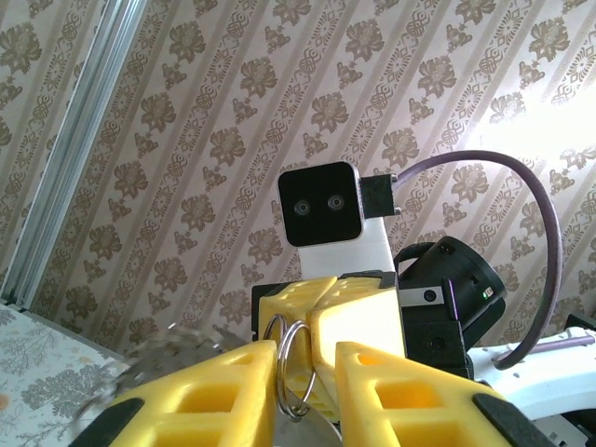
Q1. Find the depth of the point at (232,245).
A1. Approximately 27.0 inches

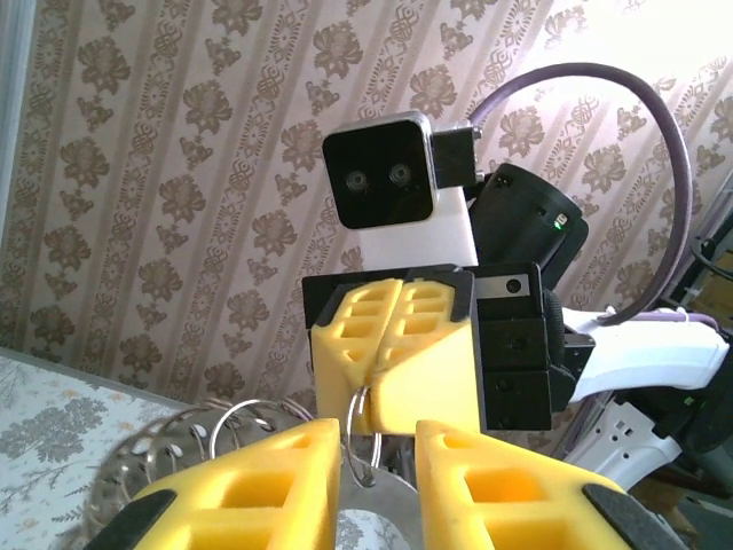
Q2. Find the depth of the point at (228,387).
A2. Approximately 29.5 inches

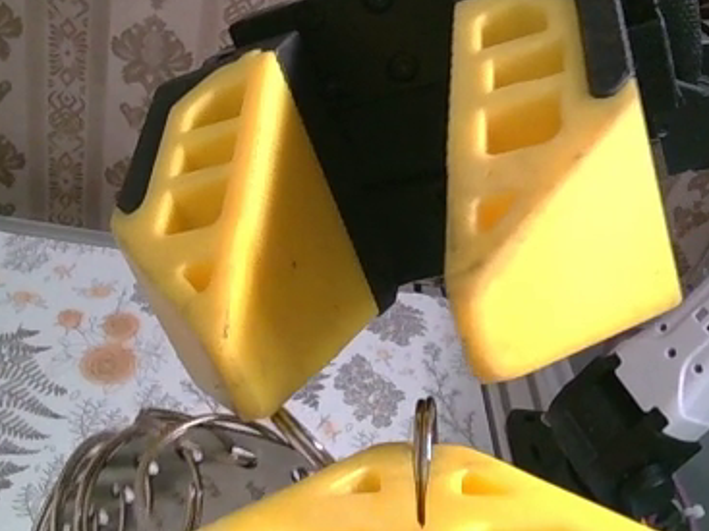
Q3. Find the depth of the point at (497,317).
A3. Approximately 3.3 inches

